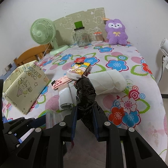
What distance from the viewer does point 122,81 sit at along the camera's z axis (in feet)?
0.532

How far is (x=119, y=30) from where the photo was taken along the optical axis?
1.212 feet

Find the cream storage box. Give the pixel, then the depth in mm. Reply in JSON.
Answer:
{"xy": [25, 89], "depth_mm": 185}

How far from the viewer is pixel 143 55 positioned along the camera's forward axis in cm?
50.5

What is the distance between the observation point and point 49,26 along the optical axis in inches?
14.95

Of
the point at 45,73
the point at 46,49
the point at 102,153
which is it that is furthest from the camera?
the point at 46,49

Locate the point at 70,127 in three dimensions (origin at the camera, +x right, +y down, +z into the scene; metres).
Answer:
(-0.014, 0.044, 0.072)

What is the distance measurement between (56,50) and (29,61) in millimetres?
655

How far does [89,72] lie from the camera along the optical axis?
0.255 meters

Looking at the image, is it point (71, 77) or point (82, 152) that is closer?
point (82, 152)

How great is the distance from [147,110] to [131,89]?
6.6cm

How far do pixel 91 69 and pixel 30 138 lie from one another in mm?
253

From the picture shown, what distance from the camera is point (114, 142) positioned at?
0.049 meters

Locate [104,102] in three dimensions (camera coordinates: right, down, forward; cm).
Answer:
(4.4, 4.0, 16.4)

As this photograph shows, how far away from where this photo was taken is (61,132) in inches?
2.61

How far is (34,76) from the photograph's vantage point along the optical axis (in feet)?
0.697

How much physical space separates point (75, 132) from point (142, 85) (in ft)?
0.636

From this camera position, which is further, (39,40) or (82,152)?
(39,40)

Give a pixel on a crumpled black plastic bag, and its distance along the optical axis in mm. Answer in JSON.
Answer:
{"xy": [85, 93], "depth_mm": 118}
